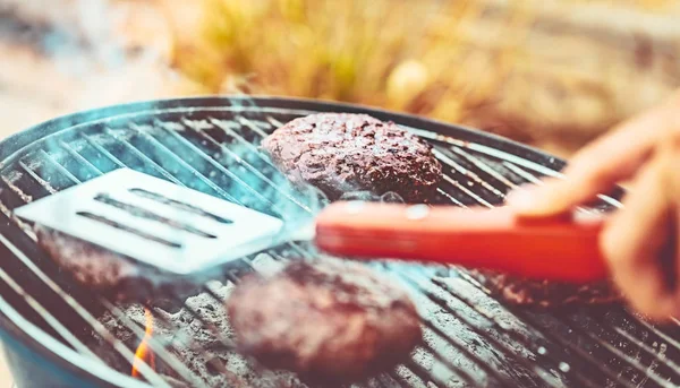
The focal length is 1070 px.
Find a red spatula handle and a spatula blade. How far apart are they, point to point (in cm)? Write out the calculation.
Red spatula handle: at (465, 239), depth ≈ 46.4 cm
Spatula blade: at (155, 221), depth ≈ 52.8 cm
Difference across the image ≈ 14.6 cm
Depth difference = 52.8 − 46.4 = 6.4 cm
Total distance = √(difference across the image² + depth difference²) = √(14.6² + 6.4²) = 15.9 cm
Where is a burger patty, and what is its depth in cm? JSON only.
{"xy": [324, 320], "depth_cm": 49.8}
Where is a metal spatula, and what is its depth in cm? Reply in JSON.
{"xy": [337, 232], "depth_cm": 47.3}
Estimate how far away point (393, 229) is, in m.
0.47
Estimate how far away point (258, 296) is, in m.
0.51
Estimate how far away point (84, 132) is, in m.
0.67
